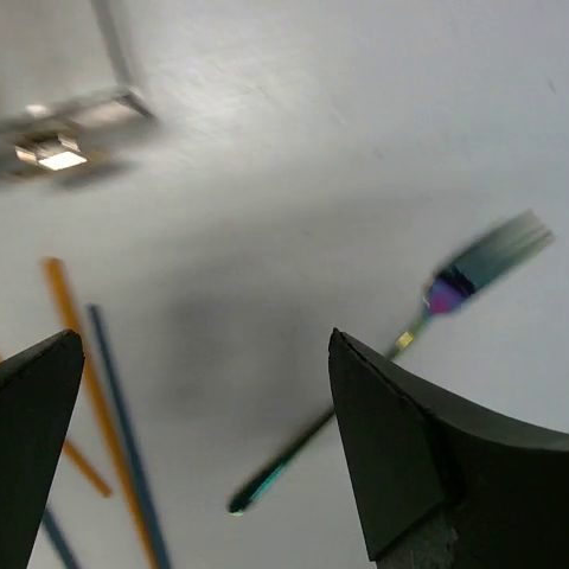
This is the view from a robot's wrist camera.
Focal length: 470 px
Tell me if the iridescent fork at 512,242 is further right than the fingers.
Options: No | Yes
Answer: Yes
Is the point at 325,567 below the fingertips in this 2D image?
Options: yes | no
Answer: yes
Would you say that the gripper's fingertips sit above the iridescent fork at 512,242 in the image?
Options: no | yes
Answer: no
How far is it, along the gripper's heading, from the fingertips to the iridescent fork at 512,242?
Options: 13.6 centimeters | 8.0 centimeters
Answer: 8.0 centimeters
